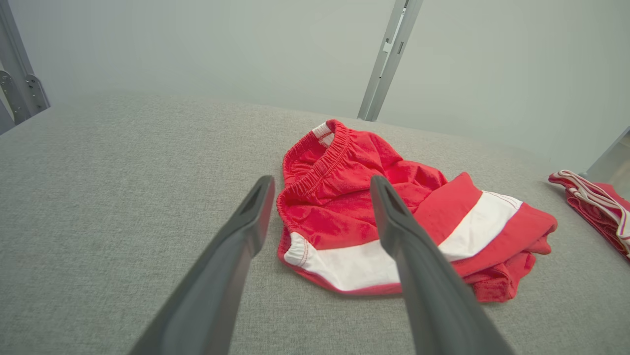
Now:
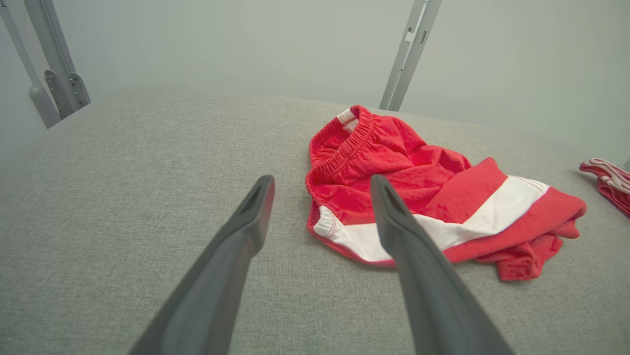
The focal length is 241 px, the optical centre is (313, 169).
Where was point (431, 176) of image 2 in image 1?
[408, 195]
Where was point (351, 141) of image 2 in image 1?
[325, 159]
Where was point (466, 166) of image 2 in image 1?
[442, 182]
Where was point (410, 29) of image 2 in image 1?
[388, 40]
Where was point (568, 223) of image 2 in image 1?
[540, 239]
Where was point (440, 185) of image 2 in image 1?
[416, 204]
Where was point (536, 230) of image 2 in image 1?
[510, 250]
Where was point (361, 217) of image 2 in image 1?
[336, 241]
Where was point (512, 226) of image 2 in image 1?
[488, 247]
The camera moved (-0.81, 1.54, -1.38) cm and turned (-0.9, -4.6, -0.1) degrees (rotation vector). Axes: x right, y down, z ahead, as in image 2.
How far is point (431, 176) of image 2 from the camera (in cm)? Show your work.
Match in image 1: (408, 195)
Lens distortion: small
Corrected for the turn = (408, 195) rotated by (0.9, 4.6, 0.1) degrees = (431, 192)
Shift in y = 192 - 176 = 16 px
Pixels from centre = 192 - 169 = 23 px
Depth = (focal length * move down - pixels from centre * move ahead) / shift = (241 * 1.54 - 23 * (-1.38)) / 16 = (371.14 - (-31.74)) / 16 = 402.88 / 16 = 25.2 cm
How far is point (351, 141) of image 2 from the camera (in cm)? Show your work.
Match in image 1: (325, 159)
Lens distortion: small
Corrected for the turn = (325, 159) rotated by (0.9, 4.6, 0.1) degrees = (345, 155)
Shift in y = 155 - 141 = 14 px
Pixels from centre = 155 - 169 = -14 px
Depth = (focal length * move down - pixels from centre * move ahead) / shift = (241 * 1.54 - (-14) * (-1.38)) / 14 = (371.14 - 19.32) / 14 = 351.82 / 14 = 25.1 cm
